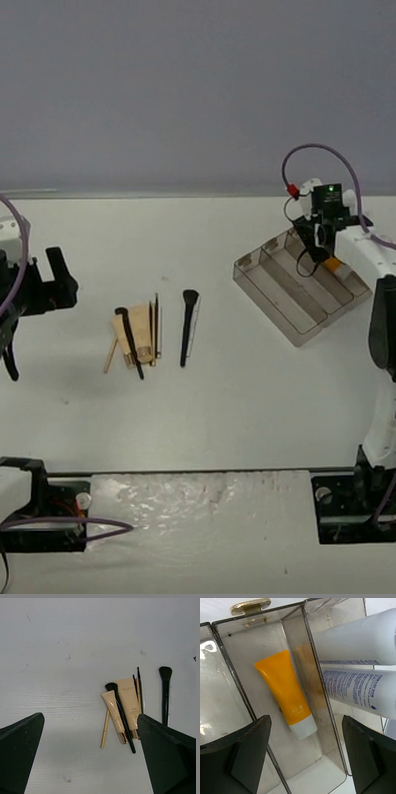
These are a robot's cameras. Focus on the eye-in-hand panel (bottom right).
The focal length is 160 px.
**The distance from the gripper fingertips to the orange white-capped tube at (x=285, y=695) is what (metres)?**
The orange white-capped tube at (x=285, y=695) is 0.058 meters away.

